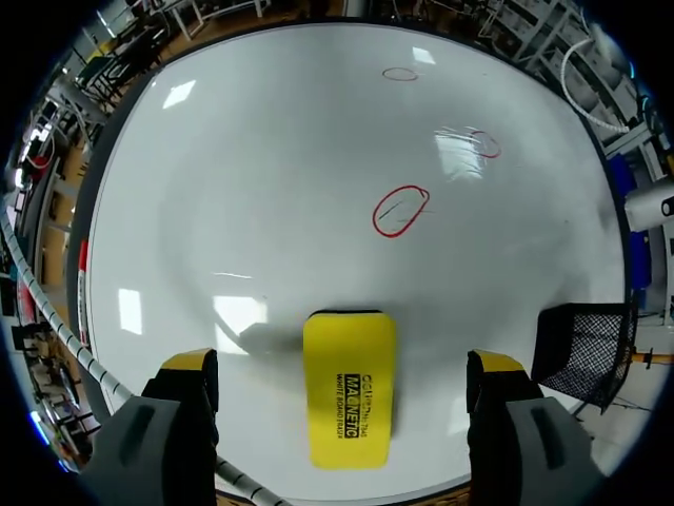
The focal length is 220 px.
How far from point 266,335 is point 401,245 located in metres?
0.11

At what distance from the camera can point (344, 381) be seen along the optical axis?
0.10 m

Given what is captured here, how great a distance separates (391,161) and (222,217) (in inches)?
5.09

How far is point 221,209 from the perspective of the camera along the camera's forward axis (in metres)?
0.14

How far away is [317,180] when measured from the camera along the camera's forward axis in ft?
0.48

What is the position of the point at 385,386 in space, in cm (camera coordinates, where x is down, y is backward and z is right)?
(6.9, -10.4, 2.3)

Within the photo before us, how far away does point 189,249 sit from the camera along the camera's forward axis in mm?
138

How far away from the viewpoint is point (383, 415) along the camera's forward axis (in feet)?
0.33

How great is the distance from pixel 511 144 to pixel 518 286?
147 millimetres

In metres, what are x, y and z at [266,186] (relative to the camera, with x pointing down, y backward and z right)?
(-0.051, -0.145, -0.054)

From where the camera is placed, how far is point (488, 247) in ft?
0.47

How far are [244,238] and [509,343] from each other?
21.9 cm

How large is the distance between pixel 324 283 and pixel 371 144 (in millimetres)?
107

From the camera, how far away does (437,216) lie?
0.15 metres

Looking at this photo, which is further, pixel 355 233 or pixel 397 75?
pixel 397 75

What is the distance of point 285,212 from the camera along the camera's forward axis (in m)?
0.14

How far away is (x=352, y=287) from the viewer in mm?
138

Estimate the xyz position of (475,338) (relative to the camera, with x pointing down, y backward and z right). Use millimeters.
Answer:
(59, -134, 98)

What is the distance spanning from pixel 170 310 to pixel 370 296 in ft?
0.50

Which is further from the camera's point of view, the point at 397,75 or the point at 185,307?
the point at 397,75

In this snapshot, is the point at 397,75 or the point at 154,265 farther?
the point at 397,75
